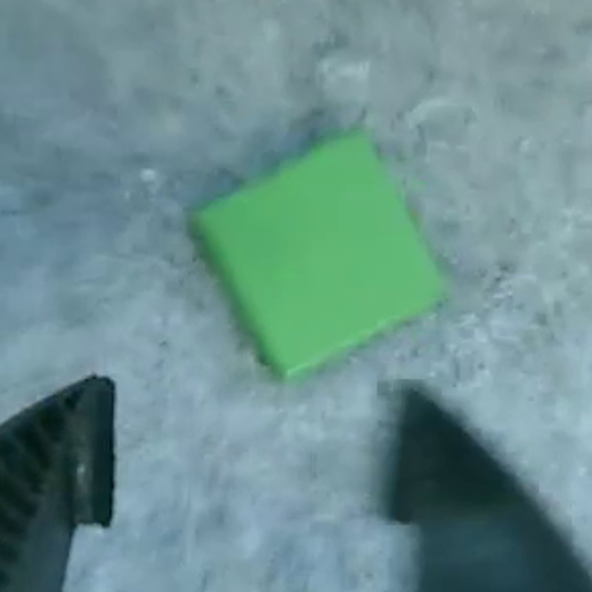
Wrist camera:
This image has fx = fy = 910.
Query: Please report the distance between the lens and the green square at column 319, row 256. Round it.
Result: 17 centimeters
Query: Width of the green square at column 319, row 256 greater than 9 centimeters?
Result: no
